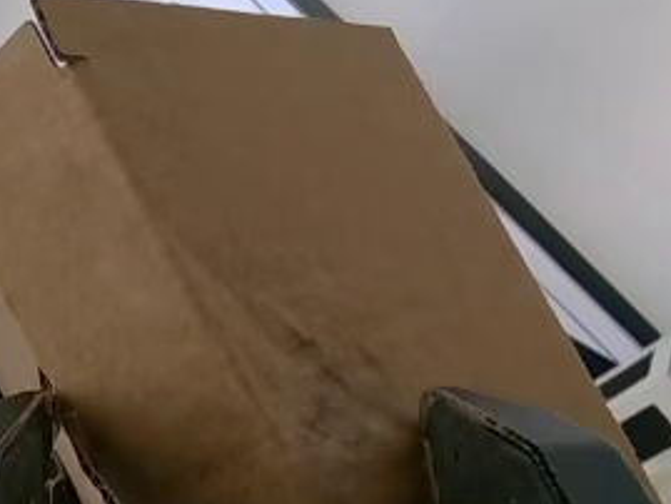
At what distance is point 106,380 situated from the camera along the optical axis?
0.094m

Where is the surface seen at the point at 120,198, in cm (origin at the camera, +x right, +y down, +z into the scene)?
(-2.1, -0.5, 9.5)

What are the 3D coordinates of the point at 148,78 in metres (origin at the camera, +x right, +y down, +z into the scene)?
(-0.020, -0.018, 0.106)

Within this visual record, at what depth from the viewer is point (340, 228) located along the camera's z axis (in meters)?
0.111

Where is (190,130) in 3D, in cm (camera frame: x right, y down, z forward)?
(-1.5, -1.3, 10.5)

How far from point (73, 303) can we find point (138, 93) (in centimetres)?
2.3

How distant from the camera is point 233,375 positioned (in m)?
0.088

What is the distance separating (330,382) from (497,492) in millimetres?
21

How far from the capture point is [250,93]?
0.116 meters

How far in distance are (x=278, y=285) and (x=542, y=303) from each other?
0.047 metres

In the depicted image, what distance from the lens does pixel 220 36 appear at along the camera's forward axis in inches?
4.71

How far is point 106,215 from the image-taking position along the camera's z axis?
9.6 cm

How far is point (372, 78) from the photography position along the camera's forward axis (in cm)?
13.7

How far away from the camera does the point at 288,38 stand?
129 mm

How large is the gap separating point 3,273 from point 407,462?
0.153 feet

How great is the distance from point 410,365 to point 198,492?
2.7 cm

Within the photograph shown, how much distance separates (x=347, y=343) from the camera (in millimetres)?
99
